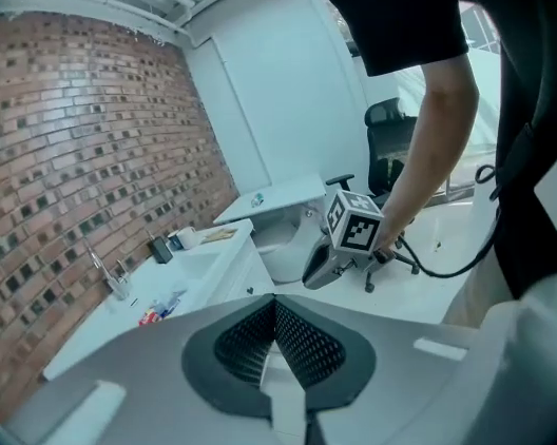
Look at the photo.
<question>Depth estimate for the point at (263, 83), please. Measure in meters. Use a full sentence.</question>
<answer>The point at (263, 83) appears at a camera distance of 1.095 meters.</answer>
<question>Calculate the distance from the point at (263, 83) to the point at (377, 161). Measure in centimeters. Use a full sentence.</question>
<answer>In the real scene, the point at (263, 83) and the point at (377, 161) are separated by 112.0 centimeters, point to point.</answer>
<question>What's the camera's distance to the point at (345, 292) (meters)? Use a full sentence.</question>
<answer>The distance between the lens and the point at (345, 292) is 1.033 meters.</answer>
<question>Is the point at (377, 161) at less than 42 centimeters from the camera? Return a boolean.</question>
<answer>false</answer>
